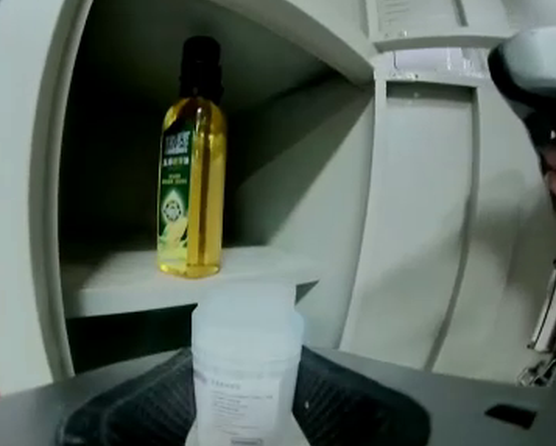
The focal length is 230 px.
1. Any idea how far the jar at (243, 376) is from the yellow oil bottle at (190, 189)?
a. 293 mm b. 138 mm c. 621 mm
b.
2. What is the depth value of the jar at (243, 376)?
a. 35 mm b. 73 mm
b.
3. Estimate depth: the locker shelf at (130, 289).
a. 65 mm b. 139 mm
b.
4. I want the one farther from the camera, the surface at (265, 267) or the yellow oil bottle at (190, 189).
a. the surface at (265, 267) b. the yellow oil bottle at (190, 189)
a.
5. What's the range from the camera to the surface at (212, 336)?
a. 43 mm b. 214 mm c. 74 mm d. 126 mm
c.
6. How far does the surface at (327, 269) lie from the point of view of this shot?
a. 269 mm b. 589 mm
a.
